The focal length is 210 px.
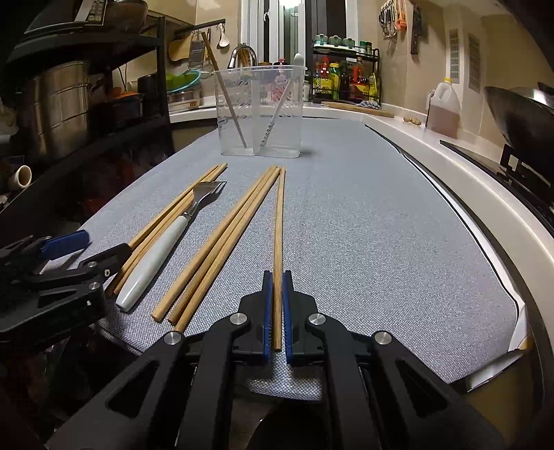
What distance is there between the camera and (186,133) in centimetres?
81.3

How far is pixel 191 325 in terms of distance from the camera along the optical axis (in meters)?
0.105

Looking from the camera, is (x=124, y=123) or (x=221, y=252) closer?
(x=221, y=252)

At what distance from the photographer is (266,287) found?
0.105 m

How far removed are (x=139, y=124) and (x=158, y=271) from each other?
2.535 ft

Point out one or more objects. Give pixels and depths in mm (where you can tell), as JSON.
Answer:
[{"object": "single chopstick", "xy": [278, 214], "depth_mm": 197}, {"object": "dark wok", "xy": [519, 110]}, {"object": "oil jug", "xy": [445, 110]}, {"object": "clear two-part holder", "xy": [260, 110]}, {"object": "white-handled fork", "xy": [156, 252], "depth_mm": 141}]

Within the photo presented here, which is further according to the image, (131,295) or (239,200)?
(239,200)

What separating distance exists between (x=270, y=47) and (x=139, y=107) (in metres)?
0.992

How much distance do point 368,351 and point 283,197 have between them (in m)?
0.180

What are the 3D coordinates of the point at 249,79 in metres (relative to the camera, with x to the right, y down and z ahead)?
(-0.043, -0.231, 0.274)

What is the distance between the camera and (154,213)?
0.200 m

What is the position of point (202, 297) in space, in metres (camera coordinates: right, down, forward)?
(-0.046, 0.044, 0.122)

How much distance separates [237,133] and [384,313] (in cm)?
33.7

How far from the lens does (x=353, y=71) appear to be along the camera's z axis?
90.2 centimetres

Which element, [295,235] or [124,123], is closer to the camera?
[295,235]

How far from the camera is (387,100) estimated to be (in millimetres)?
872

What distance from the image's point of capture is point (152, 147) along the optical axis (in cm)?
83.0

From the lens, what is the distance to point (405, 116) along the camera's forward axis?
722mm
